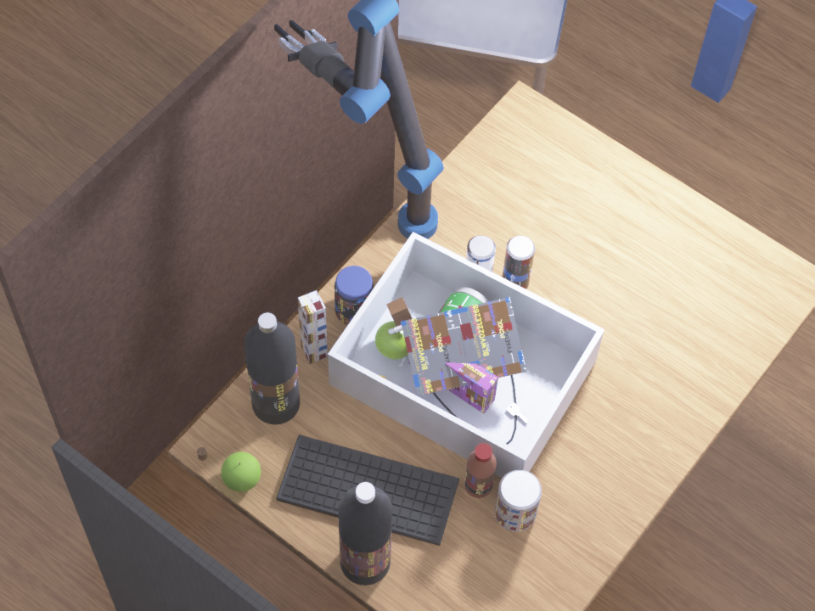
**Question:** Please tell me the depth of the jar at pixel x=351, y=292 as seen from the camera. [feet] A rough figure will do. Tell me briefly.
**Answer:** I'd estimate 10ft.

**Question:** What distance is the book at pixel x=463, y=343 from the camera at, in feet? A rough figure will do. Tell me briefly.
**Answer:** That's 10ft.

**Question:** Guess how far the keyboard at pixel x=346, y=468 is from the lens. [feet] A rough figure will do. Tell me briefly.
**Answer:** Maybe 10ft.

